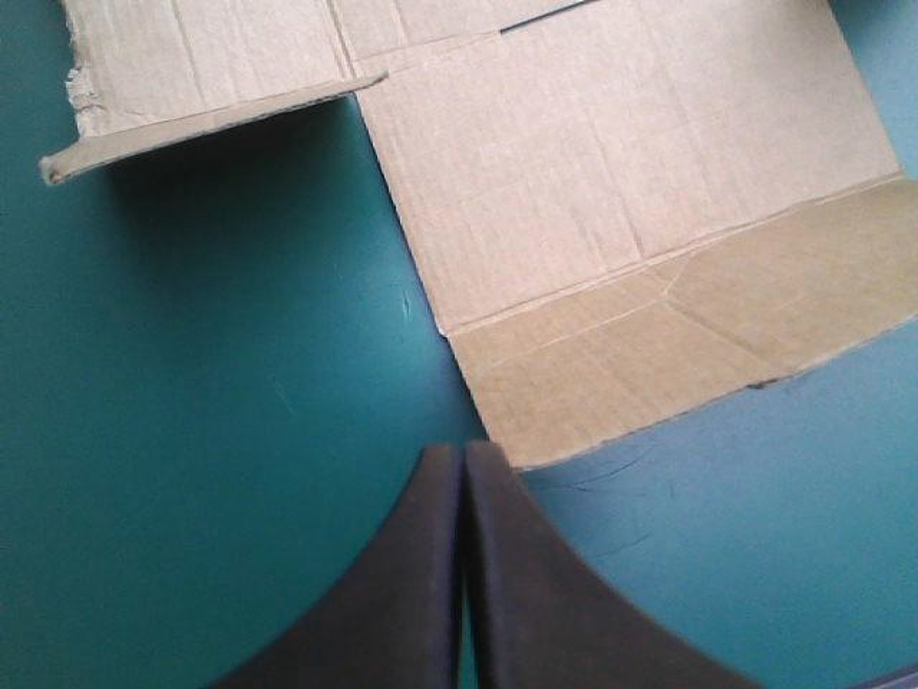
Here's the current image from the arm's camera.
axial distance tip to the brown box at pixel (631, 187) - 14.6 centimetres
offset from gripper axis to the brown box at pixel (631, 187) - right by 6.2 centimetres and up by 2.4 centimetres
